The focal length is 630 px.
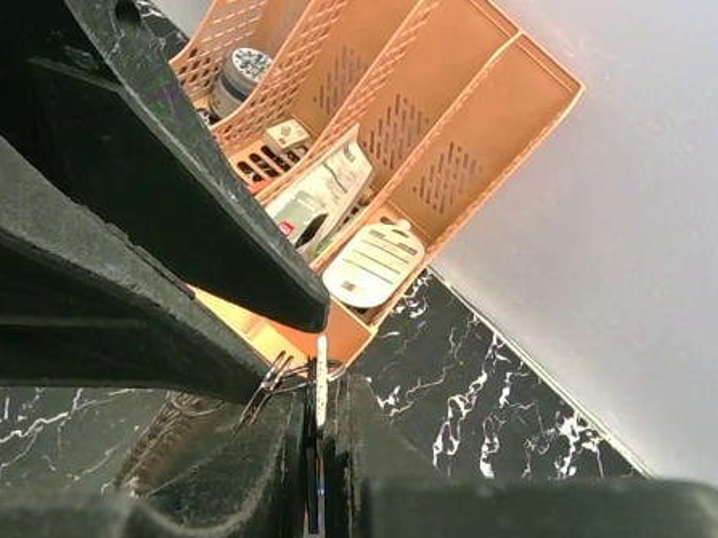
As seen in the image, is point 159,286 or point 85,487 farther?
point 85,487

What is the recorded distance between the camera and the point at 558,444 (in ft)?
2.355

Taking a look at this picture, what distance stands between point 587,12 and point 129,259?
0.602 metres

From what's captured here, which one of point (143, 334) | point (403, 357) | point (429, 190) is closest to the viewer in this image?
point (143, 334)

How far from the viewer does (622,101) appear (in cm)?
62.8

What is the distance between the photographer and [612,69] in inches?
24.40

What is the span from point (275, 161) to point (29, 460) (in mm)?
428

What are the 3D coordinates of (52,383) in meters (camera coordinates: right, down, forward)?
(-0.072, 0.027, 0.147)

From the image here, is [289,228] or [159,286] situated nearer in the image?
[159,286]

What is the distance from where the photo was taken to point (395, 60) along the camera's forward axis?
0.659 m

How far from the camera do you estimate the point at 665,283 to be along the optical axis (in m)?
0.679

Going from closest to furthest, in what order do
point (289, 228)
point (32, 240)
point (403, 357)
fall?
point (32, 240), point (289, 228), point (403, 357)

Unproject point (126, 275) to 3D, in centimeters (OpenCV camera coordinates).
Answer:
(-4.5, 0.1, 12.2)

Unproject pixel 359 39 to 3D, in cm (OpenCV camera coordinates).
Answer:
(0.0, -24.6, 69.7)

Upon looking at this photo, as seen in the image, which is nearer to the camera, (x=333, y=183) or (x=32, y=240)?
(x=32, y=240)

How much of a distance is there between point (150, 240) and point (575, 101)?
54.2cm

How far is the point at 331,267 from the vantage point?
65.9 centimetres

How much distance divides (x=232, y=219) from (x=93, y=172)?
36 mm

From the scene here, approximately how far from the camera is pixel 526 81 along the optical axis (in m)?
0.638

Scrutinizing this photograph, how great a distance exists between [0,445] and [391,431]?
1.442 feet

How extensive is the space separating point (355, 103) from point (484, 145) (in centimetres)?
14.9

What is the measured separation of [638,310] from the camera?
0.707m

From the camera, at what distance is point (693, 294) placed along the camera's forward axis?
66.9 centimetres
